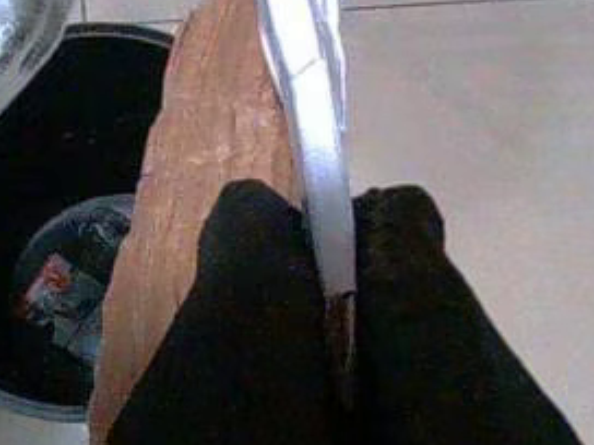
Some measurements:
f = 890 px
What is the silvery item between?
The two black gripper fingers
How far does the camera sit from the point at (199, 175) in millimetres? Return JSON.
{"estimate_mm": 123}
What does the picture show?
A black two-fingered gripper holds a thin silvery item above a pale tiled floor, with a long wrinkled brown object and a black round container to the left.
